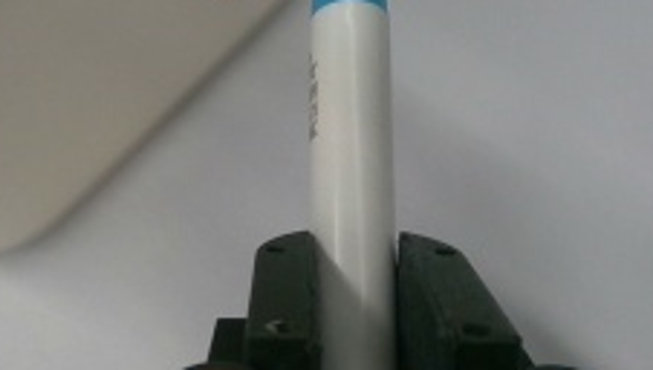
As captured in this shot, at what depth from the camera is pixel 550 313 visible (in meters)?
0.166

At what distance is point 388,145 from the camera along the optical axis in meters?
0.114

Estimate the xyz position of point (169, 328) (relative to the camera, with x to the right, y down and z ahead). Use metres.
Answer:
(-0.045, 0.041, 0.175)

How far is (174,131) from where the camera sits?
0.665 ft

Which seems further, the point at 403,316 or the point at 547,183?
the point at 547,183

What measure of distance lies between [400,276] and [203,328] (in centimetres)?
9.3

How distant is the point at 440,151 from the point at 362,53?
7.7 cm

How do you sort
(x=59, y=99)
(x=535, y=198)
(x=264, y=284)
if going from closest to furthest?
(x=264, y=284) < (x=59, y=99) < (x=535, y=198)

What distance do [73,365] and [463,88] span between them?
0.467 ft

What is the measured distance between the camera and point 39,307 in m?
0.182

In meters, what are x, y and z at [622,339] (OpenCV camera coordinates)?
(0.075, 0.039, 0.161)

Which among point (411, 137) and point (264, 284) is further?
point (411, 137)

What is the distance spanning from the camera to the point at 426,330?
0.081 metres

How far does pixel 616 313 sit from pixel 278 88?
0.118m

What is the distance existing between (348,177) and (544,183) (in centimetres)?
9.7

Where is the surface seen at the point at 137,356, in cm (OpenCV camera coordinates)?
(-5.4, 4.9, 17.2)

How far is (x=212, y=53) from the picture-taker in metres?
0.194

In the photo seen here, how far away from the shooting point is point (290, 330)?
0.075m

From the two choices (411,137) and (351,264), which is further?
(411,137)

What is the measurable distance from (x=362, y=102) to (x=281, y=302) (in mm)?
45

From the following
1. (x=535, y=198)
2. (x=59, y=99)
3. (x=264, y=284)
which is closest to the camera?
(x=264, y=284)

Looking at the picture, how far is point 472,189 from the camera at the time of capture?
7.19 inches

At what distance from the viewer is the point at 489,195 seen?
0.182m
